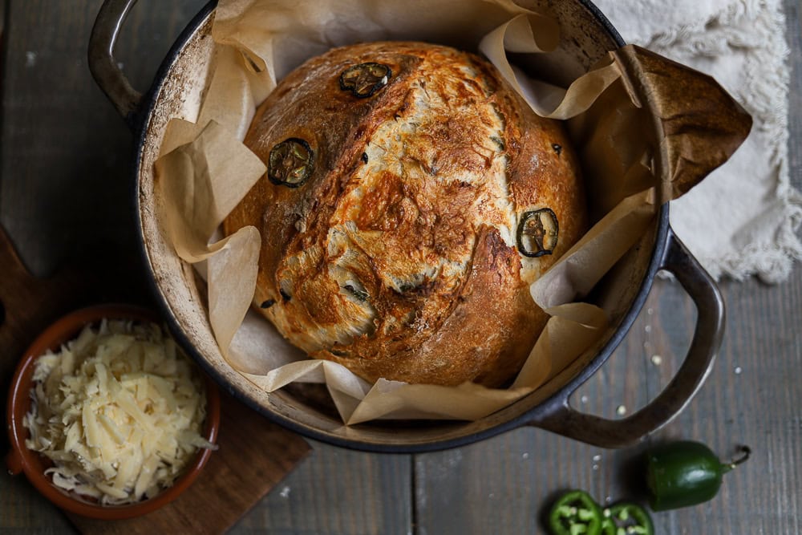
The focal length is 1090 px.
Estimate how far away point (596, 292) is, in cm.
66.1
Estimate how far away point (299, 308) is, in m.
0.640
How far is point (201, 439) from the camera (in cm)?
70.6
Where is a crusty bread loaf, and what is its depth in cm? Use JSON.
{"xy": [407, 212], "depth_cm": 61.8}
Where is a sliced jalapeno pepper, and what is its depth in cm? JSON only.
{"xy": [685, 474], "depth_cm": 73.5}
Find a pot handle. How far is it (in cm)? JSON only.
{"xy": [680, 382], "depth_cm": 60.5}
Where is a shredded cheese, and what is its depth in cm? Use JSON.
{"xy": [116, 413], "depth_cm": 69.8}
